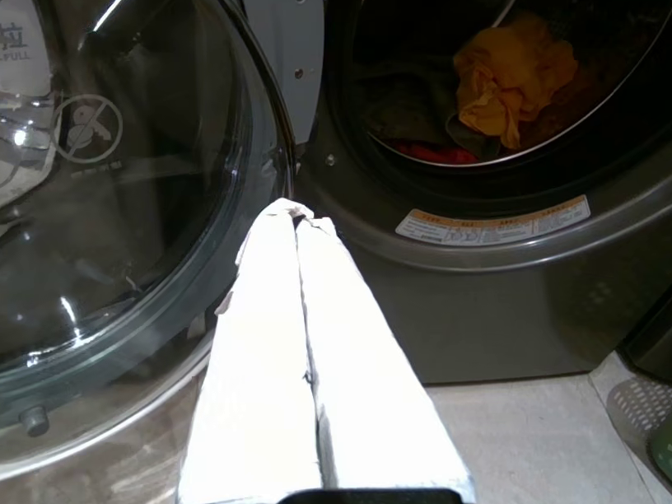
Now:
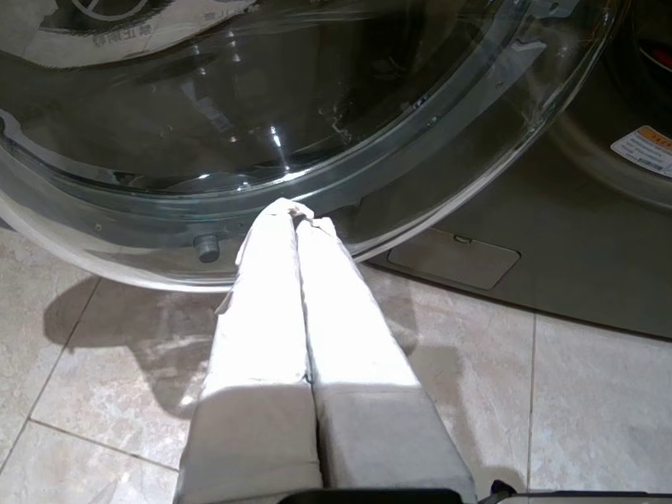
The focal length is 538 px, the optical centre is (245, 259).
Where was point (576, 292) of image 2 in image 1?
[423, 359]
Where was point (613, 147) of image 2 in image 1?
[398, 231]
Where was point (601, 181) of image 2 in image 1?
[398, 261]
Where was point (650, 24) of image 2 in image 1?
[402, 126]
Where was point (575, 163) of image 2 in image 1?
[371, 251]
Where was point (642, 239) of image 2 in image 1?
[451, 300]
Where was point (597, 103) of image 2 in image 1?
[369, 199]
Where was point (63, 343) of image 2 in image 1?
out of view
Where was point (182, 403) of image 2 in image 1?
out of view
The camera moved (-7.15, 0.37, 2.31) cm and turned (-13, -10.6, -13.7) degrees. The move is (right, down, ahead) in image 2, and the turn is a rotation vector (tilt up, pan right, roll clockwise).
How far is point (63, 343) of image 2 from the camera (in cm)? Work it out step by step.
Match in image 1: out of view, so can't triangulate
Depth ≈ 77.3 cm
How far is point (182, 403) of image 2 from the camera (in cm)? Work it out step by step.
Match in image 1: out of view, so can't triangulate
Depth ≈ 73.3 cm
